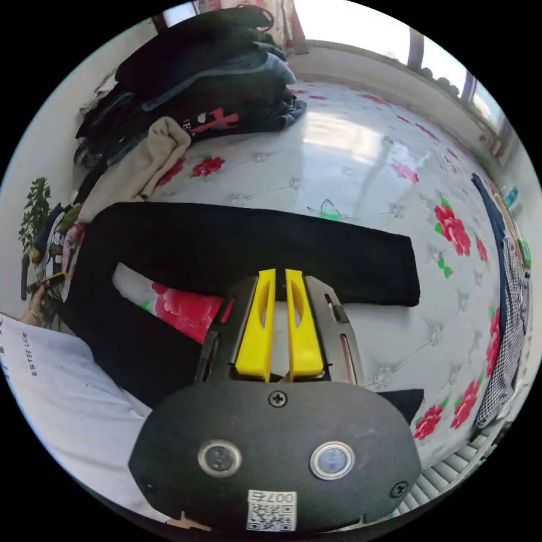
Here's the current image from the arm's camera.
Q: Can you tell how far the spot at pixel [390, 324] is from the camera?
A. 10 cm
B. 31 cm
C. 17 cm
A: C. 17 cm
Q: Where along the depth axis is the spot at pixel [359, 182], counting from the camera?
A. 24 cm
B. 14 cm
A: A. 24 cm
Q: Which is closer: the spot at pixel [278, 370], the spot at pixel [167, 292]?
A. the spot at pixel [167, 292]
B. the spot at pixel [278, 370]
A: B. the spot at pixel [278, 370]
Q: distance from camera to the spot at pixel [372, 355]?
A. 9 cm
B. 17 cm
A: B. 17 cm
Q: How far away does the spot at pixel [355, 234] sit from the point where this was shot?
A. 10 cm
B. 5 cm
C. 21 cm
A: C. 21 cm
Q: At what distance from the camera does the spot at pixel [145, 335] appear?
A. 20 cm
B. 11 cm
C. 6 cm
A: A. 20 cm
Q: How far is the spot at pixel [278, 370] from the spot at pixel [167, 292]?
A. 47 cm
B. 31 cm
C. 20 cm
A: C. 20 cm
